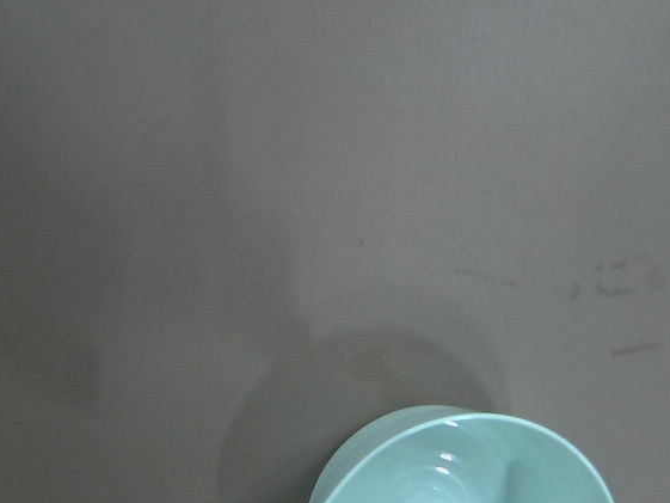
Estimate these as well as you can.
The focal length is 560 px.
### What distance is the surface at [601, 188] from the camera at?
I'd estimate 23.9 centimeters.

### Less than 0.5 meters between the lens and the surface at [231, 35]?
Yep.

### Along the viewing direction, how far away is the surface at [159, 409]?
It's roughly 20.5 centimeters from the lens.

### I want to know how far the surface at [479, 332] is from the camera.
Somewhere near 23.0 centimeters.

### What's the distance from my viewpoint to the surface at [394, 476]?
21.9 centimeters or so.

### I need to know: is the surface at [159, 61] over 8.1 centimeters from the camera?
Yep.

